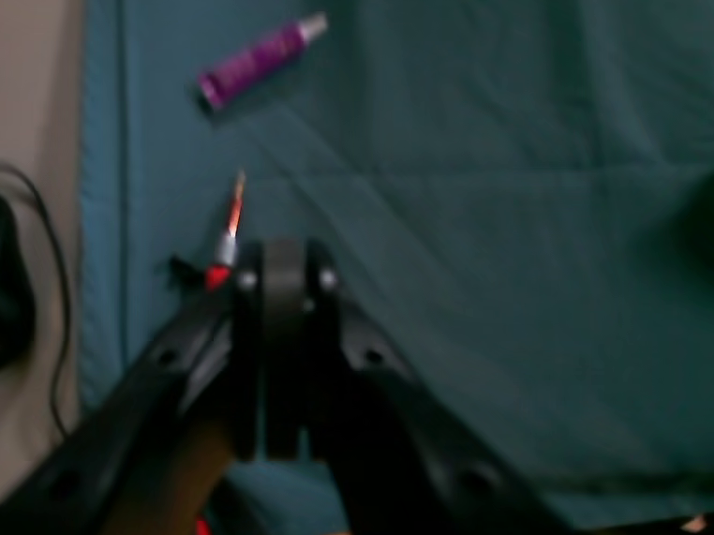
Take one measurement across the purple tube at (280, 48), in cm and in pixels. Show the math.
True span ≈ 9.2 cm
Opposite edges: (199, 99), (326, 21)
Span in pixels = √((326 - 199)² + (99 - 21)²) = 149 px
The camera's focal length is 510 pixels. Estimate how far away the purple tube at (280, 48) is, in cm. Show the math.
Distance from the camera = focal length · true span / span in pixels = 510 · 9.2 / 149 = 31.5 cm
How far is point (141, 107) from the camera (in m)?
0.316
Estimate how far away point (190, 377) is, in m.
0.082
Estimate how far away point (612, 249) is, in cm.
28.3
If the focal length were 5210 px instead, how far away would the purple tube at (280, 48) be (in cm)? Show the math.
Distance from the camera = focal length · true span / span in pixels = 5210 · 9.2 / 149 = 321.7 cm
